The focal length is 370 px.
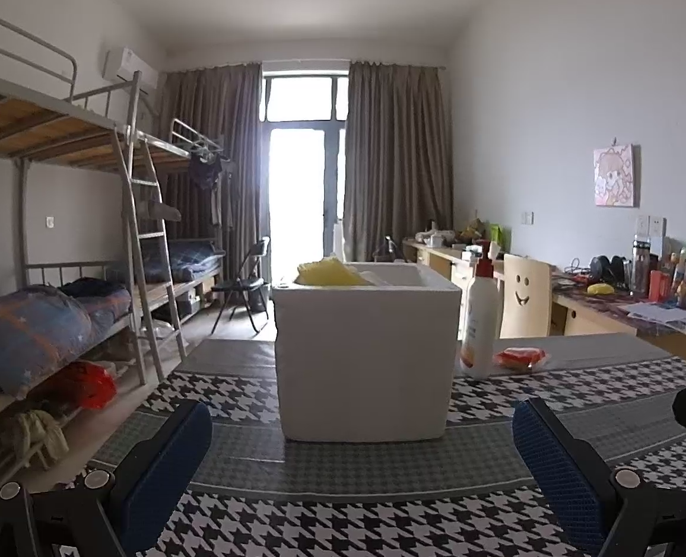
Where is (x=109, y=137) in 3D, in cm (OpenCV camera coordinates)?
(-128.0, -77.8, 159.4)

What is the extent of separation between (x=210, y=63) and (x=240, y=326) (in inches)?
116.04

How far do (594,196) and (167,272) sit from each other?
237.0 centimetres

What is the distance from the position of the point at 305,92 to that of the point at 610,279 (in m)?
3.62

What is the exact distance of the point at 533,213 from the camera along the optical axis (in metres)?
2.13

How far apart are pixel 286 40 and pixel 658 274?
4057mm

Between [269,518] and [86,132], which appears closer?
[269,518]

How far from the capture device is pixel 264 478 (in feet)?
0.90

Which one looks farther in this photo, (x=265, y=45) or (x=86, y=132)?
(x=265, y=45)

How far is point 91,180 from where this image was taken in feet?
8.24

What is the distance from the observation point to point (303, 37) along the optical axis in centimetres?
340.5

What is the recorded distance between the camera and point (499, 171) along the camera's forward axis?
8.571 ft

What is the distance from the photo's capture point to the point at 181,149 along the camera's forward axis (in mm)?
2387

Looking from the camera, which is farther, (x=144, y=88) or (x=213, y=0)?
(x=144, y=88)

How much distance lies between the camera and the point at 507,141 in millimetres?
2433

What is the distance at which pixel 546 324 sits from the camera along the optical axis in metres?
1.10

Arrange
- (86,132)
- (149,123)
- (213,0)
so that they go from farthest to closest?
(149,123), (213,0), (86,132)

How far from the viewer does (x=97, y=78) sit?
89.40 inches

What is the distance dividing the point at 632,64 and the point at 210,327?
3.36 m

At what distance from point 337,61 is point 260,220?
6.408ft

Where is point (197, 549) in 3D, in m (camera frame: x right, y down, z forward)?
(-0.104, 0.185, 0.187)

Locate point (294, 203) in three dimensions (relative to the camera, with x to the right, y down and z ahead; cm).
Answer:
(-52.6, -81.0, 389.2)

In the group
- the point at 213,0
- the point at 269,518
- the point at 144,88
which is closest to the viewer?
the point at 269,518
